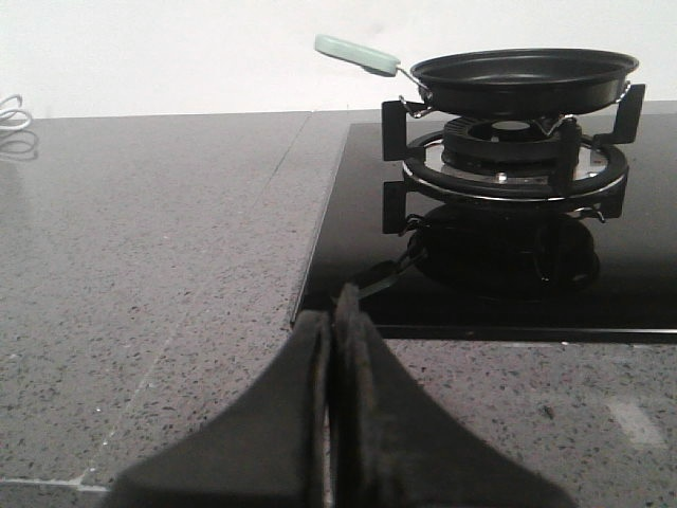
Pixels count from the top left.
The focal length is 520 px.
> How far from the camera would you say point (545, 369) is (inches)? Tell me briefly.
Relative to the camera, point (545, 369) sits at a depth of 8.8 in.
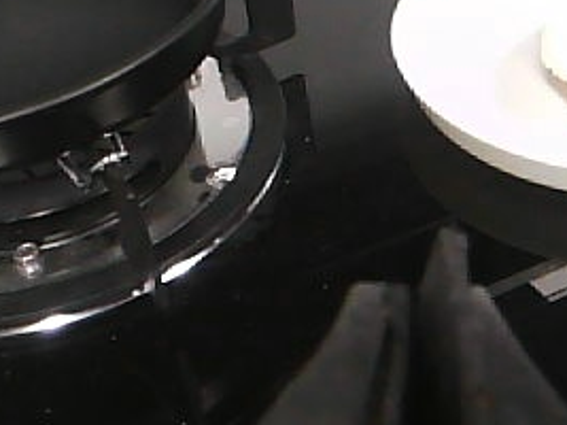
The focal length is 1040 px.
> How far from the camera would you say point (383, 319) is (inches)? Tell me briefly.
Relative to the camera, point (383, 319) sits at a depth of 4.3 in.
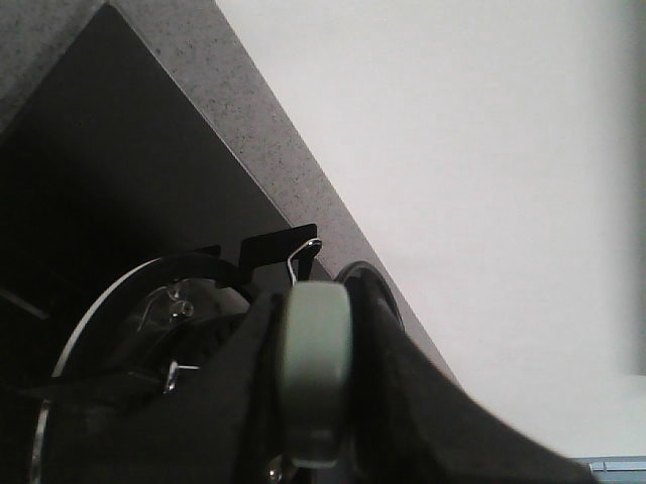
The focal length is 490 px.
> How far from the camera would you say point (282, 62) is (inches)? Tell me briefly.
Relative to the camera, point (282, 62) sits at a depth of 15.0 in.
